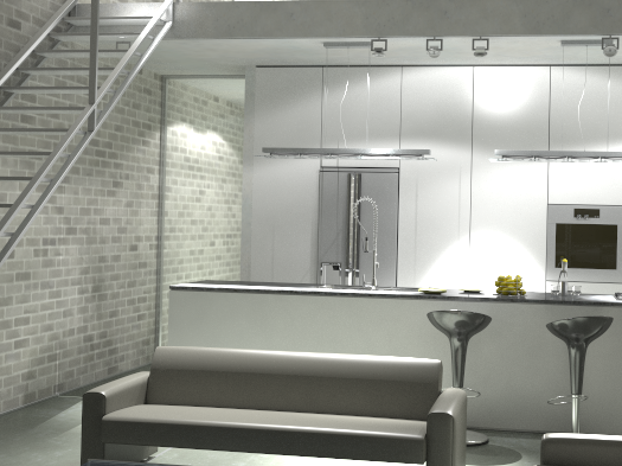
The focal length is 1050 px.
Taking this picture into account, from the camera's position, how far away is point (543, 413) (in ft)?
25.2

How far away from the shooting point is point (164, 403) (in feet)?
21.2

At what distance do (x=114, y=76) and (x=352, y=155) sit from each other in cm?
217

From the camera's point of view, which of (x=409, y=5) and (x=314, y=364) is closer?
(x=314, y=364)

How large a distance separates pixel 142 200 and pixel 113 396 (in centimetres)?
479

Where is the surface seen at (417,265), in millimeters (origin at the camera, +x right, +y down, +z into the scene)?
(996, 298, 9781)

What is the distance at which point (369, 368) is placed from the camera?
247 inches

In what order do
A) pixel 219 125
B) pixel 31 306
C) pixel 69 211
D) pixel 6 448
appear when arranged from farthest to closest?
pixel 219 125, pixel 69 211, pixel 31 306, pixel 6 448

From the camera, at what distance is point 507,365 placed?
773 centimetres

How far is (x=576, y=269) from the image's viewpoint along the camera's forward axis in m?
9.45

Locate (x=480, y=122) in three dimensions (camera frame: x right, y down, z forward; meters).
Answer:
(1.57, -1.02, 9.64)

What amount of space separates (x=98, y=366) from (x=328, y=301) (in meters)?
2.77

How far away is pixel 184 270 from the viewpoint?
1098 centimetres

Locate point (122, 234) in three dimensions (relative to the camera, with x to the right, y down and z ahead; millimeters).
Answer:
(-1803, 9, 10161)

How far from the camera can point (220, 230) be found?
10.9m

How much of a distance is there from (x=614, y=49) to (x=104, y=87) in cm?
383

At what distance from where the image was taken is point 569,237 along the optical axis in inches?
373

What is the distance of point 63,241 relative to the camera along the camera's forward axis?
8955mm

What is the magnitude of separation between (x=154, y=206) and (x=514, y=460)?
5371 millimetres

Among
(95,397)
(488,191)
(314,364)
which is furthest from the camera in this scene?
(488,191)

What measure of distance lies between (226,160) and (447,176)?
8.00 feet

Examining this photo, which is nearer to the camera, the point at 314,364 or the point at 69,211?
the point at 314,364

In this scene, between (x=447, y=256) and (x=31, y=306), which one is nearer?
(x=31, y=306)
